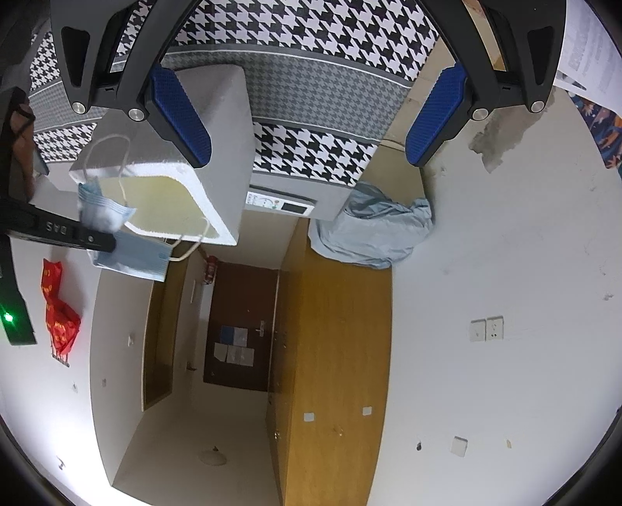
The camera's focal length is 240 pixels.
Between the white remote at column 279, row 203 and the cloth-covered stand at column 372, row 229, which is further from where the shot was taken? The cloth-covered stand
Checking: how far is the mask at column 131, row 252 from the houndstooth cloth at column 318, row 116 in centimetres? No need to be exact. ~28 cm
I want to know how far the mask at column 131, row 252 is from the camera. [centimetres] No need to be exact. ~20 cm
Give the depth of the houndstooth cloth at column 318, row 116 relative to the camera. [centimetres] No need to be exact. ~30 cm
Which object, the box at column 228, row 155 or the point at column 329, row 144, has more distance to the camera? The point at column 329, row 144
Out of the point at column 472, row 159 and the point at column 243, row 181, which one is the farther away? The point at column 472, row 159
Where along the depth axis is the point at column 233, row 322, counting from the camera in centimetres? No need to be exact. ~349 cm
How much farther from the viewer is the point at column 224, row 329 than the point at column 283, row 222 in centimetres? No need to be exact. ~110 cm
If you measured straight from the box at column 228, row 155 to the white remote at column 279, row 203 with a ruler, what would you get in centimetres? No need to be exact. ~25 cm
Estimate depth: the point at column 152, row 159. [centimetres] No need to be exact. ~15 cm
